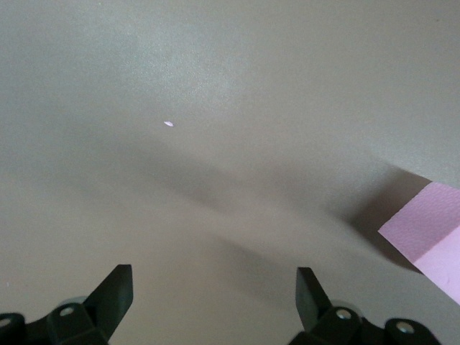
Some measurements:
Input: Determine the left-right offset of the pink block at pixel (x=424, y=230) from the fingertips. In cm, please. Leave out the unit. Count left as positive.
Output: -14.5
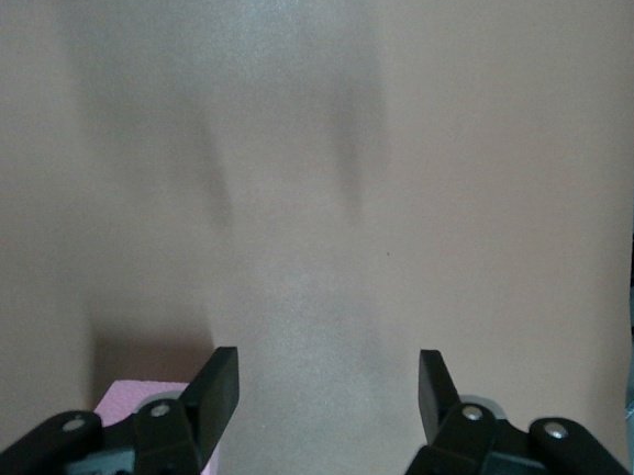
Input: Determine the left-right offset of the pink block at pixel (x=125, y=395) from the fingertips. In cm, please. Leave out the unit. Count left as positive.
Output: 11.1
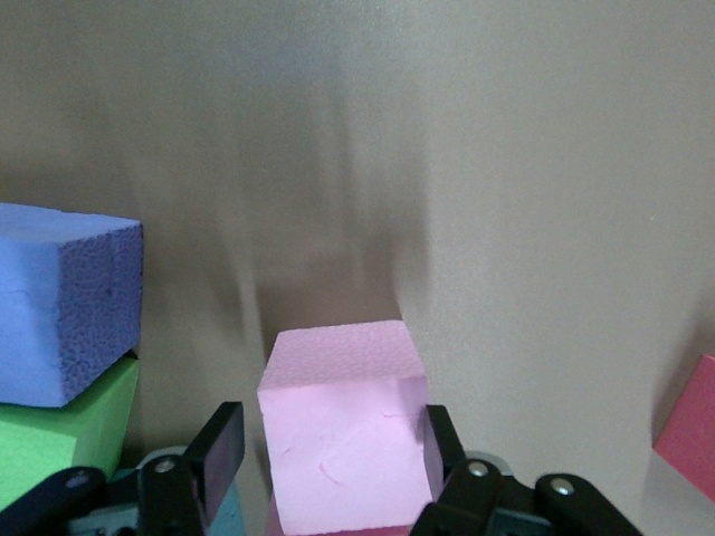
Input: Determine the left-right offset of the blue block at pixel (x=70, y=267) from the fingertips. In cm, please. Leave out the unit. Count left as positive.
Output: 8.6
